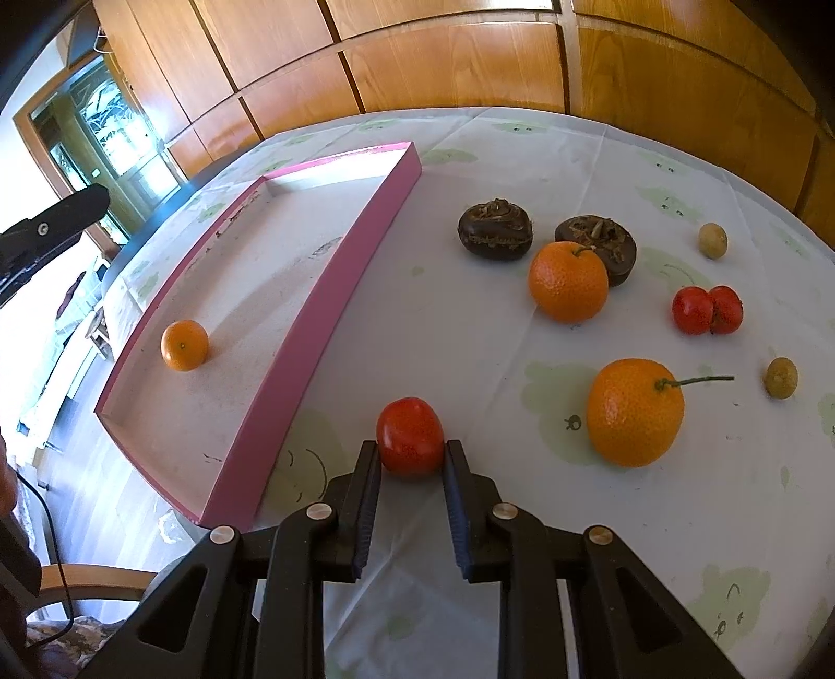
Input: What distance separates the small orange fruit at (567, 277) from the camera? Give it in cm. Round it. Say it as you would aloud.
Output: Twelve centimetres
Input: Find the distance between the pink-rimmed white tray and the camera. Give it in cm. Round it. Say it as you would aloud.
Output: Twenty-two centimetres
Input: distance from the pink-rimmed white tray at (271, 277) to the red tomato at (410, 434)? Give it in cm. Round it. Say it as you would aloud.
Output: Seventeen centimetres
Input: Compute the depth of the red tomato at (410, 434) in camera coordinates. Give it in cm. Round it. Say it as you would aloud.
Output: Eleven centimetres
